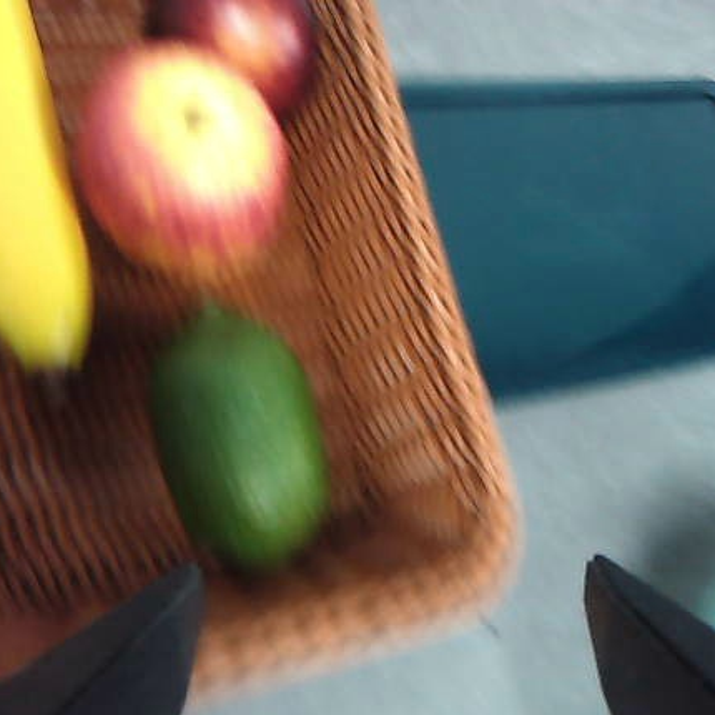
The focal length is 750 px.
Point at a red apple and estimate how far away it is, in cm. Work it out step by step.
Pixel: (182, 158)
Edge pixels: (106, 229), (258, 91)
Apparent size = sqrt((258 - 106)^2 + (229 - 91)^2) = 205 px
Physical size ≈ 6.9 cm
Distance = focal length * physical size / apparent size = 750 * 6.9 / 205 = 25.2 cm
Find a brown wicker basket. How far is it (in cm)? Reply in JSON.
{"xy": [459, 468], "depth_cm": 26.1}
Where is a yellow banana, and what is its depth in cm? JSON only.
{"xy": [4, 185], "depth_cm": 24.2}
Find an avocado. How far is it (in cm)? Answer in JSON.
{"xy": [238, 436], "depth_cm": 23.7}
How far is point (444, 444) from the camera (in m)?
0.27
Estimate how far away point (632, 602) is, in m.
0.10
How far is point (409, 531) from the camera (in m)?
0.27
